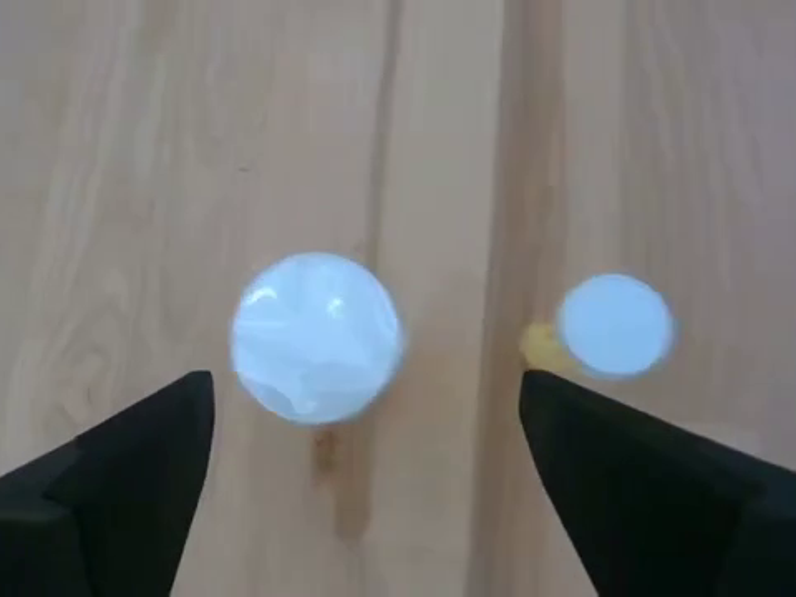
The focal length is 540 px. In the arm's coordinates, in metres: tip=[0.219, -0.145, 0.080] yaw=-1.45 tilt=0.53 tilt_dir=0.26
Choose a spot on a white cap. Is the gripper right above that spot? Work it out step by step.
White cap: at (319, 337)
Going straight down, the gripper lands at: (370, 397)
Gap right in the image ≈ -0.013 m
Gap up in the image ≈ 0.015 m
Image right, in the arm's axes = (cos(yaw), sin(yaw)) = (cos(-1.45), sin(-1.45)) = (0.121, -0.993)
Image up, in the arm's axes = (-sin(yaw), cos(yaw)) = (0.993, 0.121)
Move = gap right × image right + gap up × image up = -0.013 × (0.121, -0.993) + 0.015 × (0.993, 0.121) = (0.013, 0.015) m
Target = tip + move = (0.219, -0.145) + (0.013, 0.015) = (0.232, -0.130) m
Distance to move = √(0.013² + 0.015²) = 0.01985 m
Lined up (within 0.02 m)? 0.01985 < 0.02, so yes
